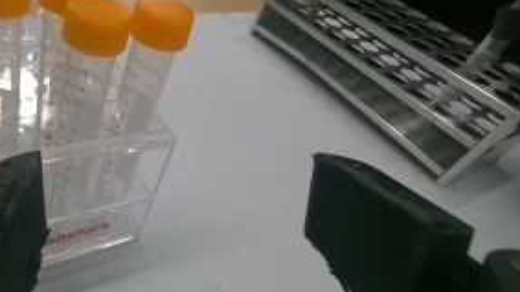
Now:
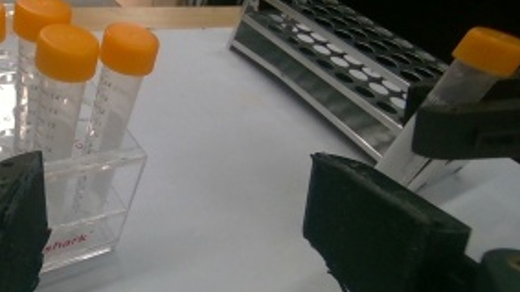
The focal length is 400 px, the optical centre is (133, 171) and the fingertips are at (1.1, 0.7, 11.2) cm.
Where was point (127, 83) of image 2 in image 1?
[158, 60]
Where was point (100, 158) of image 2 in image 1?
[126, 141]
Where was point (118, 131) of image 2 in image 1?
[146, 112]
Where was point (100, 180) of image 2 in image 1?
[124, 165]
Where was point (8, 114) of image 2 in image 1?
[30, 94]
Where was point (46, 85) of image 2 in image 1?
[74, 60]
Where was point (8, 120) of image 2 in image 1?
[30, 100]
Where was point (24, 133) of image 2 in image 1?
[47, 114]
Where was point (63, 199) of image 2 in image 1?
[86, 184]
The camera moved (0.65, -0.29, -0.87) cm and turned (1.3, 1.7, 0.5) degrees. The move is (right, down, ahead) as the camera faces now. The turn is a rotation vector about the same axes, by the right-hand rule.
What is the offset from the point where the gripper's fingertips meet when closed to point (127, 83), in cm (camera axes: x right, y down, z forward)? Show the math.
Match in image 1: (158, 60)
Lens distortion: small
Without the rotation = (158, 60) rotated by (-1.3, -1.7, -0.5) degrees = (145, 70)
Shift in x = 145 − 127 = 18 px
Pixels from centre = 145 − 133 = 12 px
Depth = (focal length × move right − pixels from centre × move ahead) ÷ shift = (400 × 0.65 − 12 × (-0.87)) ÷ 18 = (260 − (-10.44)) ÷ 18 = 270.44 ÷ 18 = 15.0 cm
Right of the camera = (x − centre x) × depth ÷ focal length = (127 − 133) × 15.0 ÷ 400 = -0.2 cm
Down from the camera = (y − centre y) × depth ÷ focal length = (83 − 171) × 15.0 ÷ 400 = -3.3 cm
From the fingertips = (right, down, depth) − fingertips = (-0.2, -3.3, 15.0) − (1.1, 0.7, 11.2) = (-1.3, -4.0, 3.8) cm
Would closing now pinch that exact spot? no
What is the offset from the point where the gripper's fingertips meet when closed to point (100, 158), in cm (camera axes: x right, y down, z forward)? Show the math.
Match in image 1: (126, 141)
Lens distortion: small
Without the rotation = (126, 141) rotated by (-1.3, -1.7, -0.5) degrees = (114, 150)
Shift in x = 114 − 100 = 14 px
Pixels from centre = 114 − 133 = -19 px
Depth = (focal length × move right − pixels from centre × move ahead) ÷ shift = (400 × 0.65 − (-19) × (-0.87)) ÷ 14 = (260 − 16.53) ÷ 14 = 243.47 ÷ 14 = 17.4 cm
Right of the camera = (x − centre x) × depth ÷ focal length = (100 − 133) × 17.4 ÷ 400 = -1.4 cm
Down from the camera = (y − centre y) × depth ÷ focal length = (158 − 171) × 17.4 ÷ 400 = -0.6 cm
From the fingertips = (right, down, depth) − fingertips = (-1.4, -0.6, 17.4) − (1.1, 0.7, 11.2) = (-2.5, -1.3, 6.2) cm
Would closing now pinch that exact spot? no
